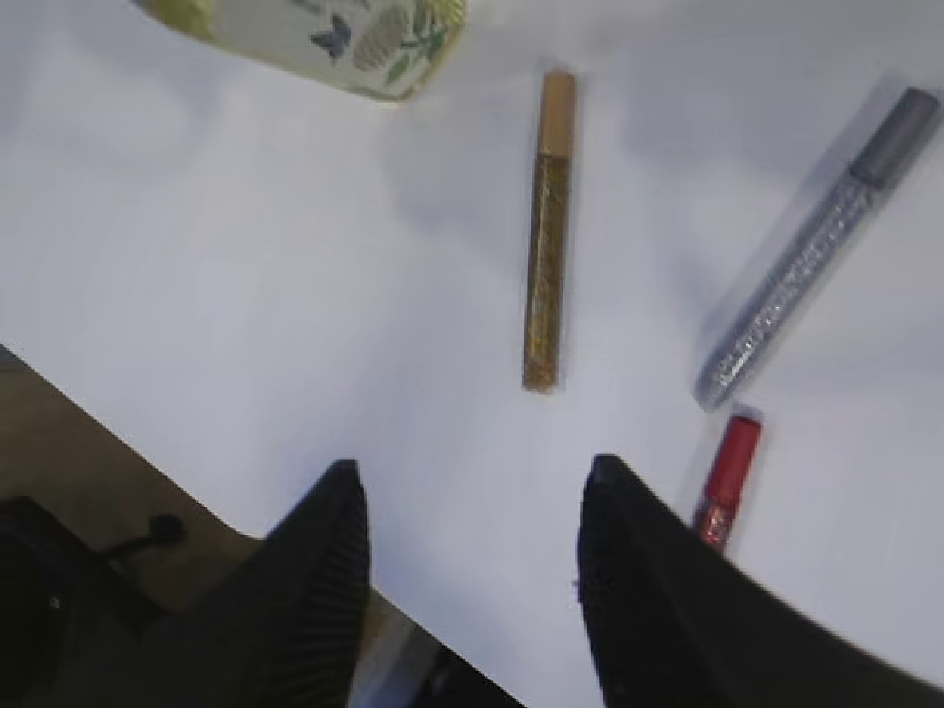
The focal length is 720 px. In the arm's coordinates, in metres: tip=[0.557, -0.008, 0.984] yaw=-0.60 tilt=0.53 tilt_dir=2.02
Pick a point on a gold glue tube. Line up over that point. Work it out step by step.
Gold glue tube: pixel (558, 102)
Spot straight below the gripper: (672, 316)
Offset right in the picture ≈ -0.049 m
Offset up in the picture ≈ 0.085 m
Picture right, in the arm's axes = (cos(yaw), sin(yaw)) = (cos(-0.60), sin(-0.60)) = (0.825, -0.565)
Picture up, in the arm's axes = (-sin(yaw), cos(yaw)) = (0.565, 0.825)
Move = offset right × picture right + offset up × picture up = -0.049 × (0.825, -0.565) + 0.085 × (0.565, 0.825) = (0.008, 0.098) m
Target = tip + move = (0.557, -0.008) + (0.008, 0.098) = (0.565, 0.090) m
Length of the move = √(0.008² + 0.098²) = 0.098 m
Lined up before the move (within 0.02 m)? 0.098 ≥ 0.02, so no
